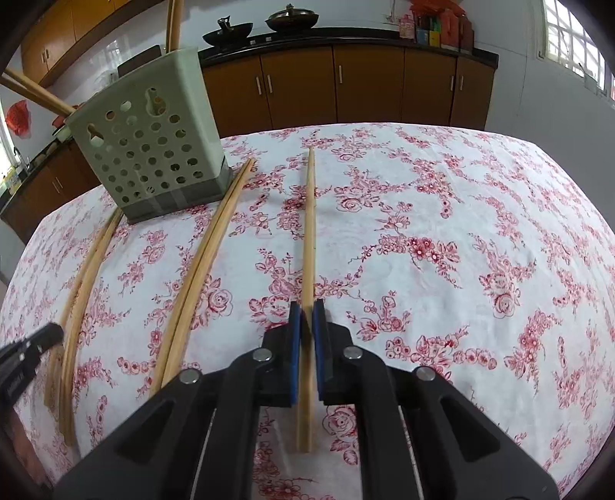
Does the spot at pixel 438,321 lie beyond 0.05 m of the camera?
Yes
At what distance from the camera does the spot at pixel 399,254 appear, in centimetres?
Approx. 15.2 cm
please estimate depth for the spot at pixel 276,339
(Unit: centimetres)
Approx. 9.2 cm
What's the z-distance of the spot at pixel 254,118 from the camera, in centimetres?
Approx. 117.2 cm
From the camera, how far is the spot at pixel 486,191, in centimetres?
Approx. 19.1 cm
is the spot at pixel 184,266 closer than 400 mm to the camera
Yes
